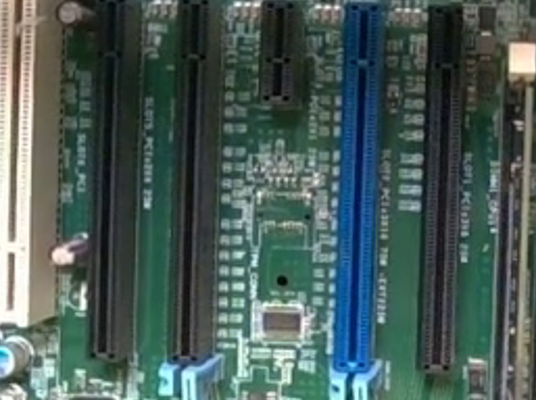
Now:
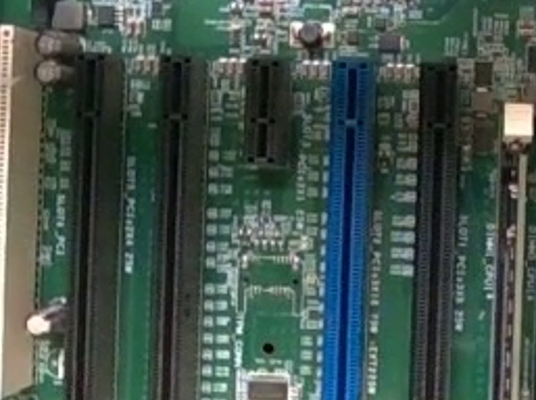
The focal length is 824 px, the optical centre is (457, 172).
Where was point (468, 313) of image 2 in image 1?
[472, 246]
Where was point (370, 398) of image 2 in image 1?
[380, 327]
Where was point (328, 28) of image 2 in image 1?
out of view
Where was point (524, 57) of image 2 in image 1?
[526, 2]
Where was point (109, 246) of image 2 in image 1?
[129, 183]
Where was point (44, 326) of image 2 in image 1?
[68, 257]
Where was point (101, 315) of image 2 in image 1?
[121, 248]
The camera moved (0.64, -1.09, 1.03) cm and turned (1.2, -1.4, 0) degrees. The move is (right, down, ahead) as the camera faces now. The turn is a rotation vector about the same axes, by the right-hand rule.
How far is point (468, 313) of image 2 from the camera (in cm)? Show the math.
Same point in image 1: (472, 246)
Lens distortion: small
With the camera's turn undone = (472, 246) rotated by (-1.2, 1.4, 0) degrees = (492, 263)
Shift in y = 263 − 313 = -50 px
Pixels from centre = 263 − 172 = 91 px
Depth = (focal length × move down − pixels from centre × move ahead) / shift = (824 × (-1.09) − 91 × 1.03) / (-50) = (-898.16 − 93.73) / (-50) = -991.89 / (-50) = 19.8 cm
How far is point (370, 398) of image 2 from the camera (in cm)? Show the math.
Same point in image 1: (380, 327)
Lens distortion: small
With the camera's turn undone = (380, 327) rotated by (-1.2, 1.4, 0) degrees = (400, 345)
Shift in y = 345 − 398 = -53 px
Pixels from centre = 345 − 172 = 173 px
Depth = (focal length × move down − pixels from centre × move ahead) / shift = (824 × (-1.09) − 173 × 1.03) / (-53) = (-898.16 − 178.19) / (-53) = -1076.35 / (-53) = 20.3 cm
